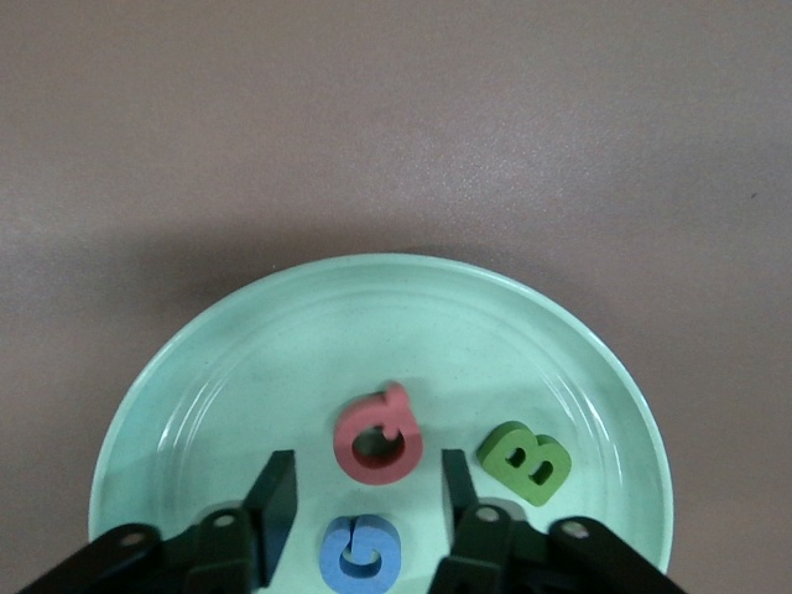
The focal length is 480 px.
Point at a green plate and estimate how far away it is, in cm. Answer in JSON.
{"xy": [256, 378], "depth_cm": 17.3}
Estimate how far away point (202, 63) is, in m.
0.160
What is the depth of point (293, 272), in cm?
14.5
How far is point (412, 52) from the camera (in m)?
0.162
